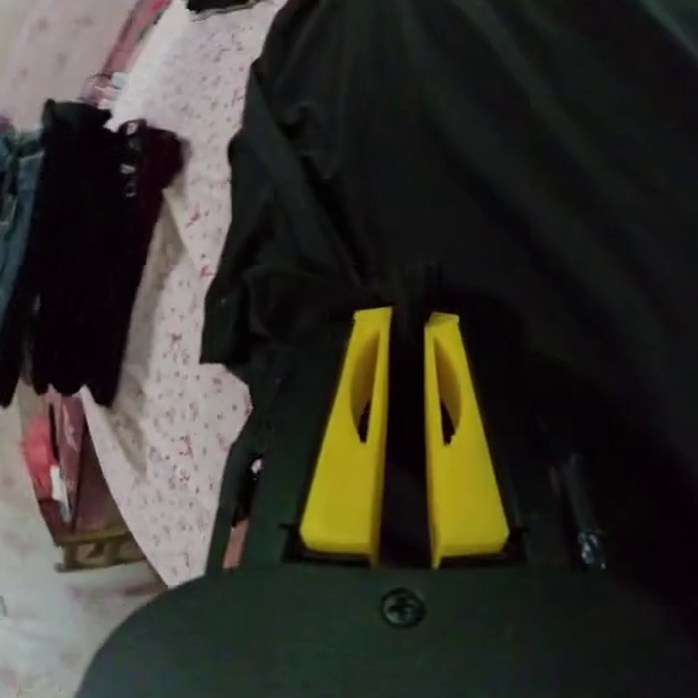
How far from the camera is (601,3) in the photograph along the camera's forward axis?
5.96 inches

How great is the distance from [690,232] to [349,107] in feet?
0.922

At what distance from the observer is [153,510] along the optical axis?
0.524 meters

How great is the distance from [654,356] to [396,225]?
0.193 meters

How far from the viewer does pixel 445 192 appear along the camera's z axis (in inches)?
9.35

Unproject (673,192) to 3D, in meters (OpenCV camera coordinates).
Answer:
(0.182, -0.087, 0.148)

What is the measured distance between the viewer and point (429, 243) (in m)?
0.247

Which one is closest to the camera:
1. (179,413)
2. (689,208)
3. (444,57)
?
(689,208)

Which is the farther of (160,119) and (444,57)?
(160,119)

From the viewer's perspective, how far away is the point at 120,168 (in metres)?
0.430

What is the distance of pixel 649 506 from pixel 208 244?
462 millimetres

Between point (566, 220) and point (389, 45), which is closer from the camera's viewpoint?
point (566, 220)

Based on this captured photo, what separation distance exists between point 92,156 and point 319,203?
35.7cm

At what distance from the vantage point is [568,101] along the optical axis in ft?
0.592

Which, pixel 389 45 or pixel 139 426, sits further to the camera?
pixel 139 426

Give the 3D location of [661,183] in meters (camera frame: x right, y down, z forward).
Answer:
(0.177, -0.094, 0.152)

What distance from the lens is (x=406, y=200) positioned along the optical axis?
10.06 inches

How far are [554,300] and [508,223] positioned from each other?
0.058m

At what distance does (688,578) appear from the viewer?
0.460 feet

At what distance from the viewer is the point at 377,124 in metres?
0.270

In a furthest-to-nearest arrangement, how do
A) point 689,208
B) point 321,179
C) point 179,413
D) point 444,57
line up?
point 179,413 → point 321,179 → point 444,57 → point 689,208

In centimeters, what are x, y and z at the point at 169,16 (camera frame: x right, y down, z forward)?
(-46.8, -76.5, 62.5)

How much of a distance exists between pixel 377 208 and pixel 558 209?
0.134 meters
